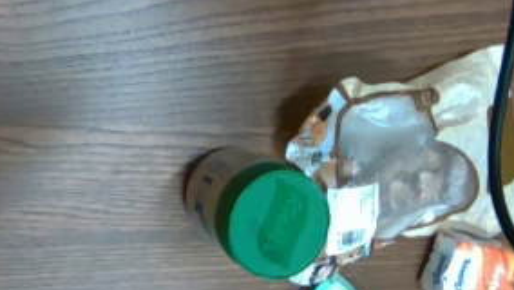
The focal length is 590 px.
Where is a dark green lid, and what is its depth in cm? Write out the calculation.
Position in the image: (274, 220)
Edges: (223, 196), (322, 245)
Apparent span = sqrt((322 - 223)^2 + (245 - 196)^2) = 110 px
Actual span ≈ 6.6 cm
Distance = focal length * actual span / apparent span = 590 * 6.6 / 110 = 35.4 cm
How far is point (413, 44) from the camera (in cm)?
45.6
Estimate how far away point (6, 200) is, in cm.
37.5
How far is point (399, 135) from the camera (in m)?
0.427
